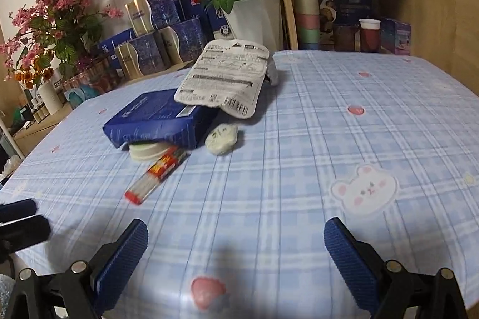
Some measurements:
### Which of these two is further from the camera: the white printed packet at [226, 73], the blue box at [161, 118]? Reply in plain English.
Comparing the blue box at [161, 118] and the white printed packet at [226, 73], the more distant object is the white printed packet.

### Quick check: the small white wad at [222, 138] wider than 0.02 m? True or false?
true

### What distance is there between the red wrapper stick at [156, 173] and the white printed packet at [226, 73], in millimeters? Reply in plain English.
The direct distance between the red wrapper stick at [156, 173] and the white printed packet at [226, 73] works out to 168 mm.

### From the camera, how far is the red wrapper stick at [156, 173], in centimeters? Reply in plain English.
The red wrapper stick at [156, 173] sits 22.5 cm from the camera.

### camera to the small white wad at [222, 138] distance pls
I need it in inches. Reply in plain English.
The small white wad at [222, 138] is at a depth of 9.5 in.

